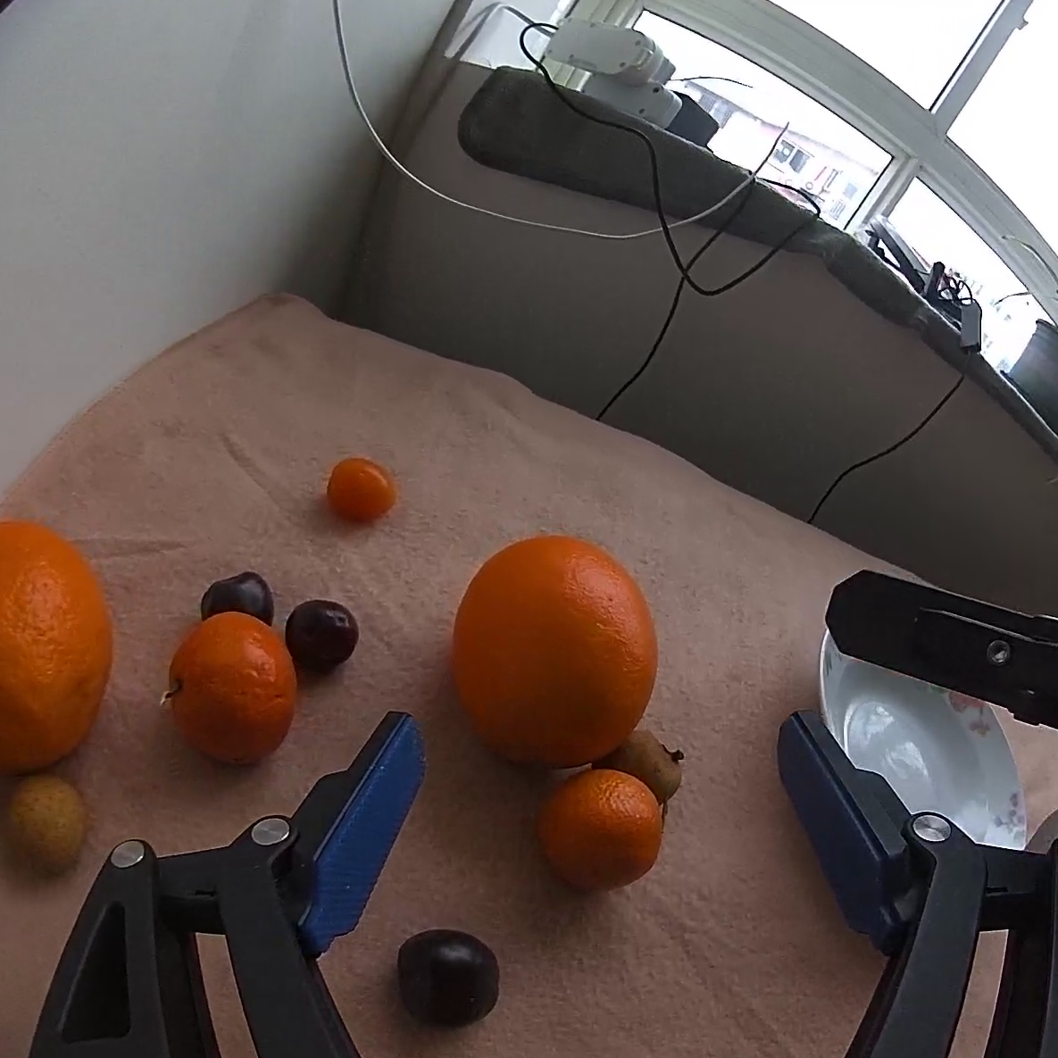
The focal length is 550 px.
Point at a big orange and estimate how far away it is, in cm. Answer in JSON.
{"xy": [552, 653], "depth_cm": 14.7}
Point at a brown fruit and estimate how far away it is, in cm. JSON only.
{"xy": [641, 757], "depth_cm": 17.0}
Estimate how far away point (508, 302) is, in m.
0.41
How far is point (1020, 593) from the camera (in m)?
0.62
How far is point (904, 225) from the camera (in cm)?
95.0
